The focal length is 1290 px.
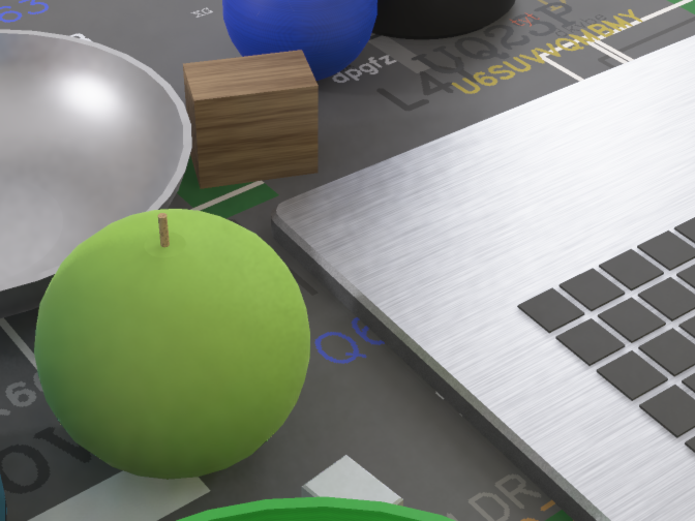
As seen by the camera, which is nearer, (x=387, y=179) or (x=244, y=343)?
(x=244, y=343)

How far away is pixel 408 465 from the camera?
397mm

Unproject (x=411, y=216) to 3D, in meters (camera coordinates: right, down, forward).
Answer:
(0.023, -0.016, 0.475)

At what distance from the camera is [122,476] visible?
0.392m

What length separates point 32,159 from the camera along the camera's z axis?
512 millimetres

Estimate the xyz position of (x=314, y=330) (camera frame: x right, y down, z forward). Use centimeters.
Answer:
(-1.1, 2.4, 44.4)

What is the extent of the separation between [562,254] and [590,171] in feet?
0.180

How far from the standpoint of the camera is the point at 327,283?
456 millimetres

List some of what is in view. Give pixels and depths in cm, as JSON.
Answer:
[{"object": "block", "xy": [251, 118], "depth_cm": 49.2}]

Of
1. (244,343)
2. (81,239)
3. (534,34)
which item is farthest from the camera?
(534,34)

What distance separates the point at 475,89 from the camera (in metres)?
0.567

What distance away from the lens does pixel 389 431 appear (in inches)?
16.05

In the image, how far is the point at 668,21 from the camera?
617 millimetres

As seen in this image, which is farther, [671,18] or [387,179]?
[671,18]

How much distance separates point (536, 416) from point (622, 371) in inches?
1.38

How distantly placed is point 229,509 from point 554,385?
5.61 inches

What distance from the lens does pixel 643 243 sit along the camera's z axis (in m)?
0.463

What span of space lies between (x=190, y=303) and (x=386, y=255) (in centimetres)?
12.3
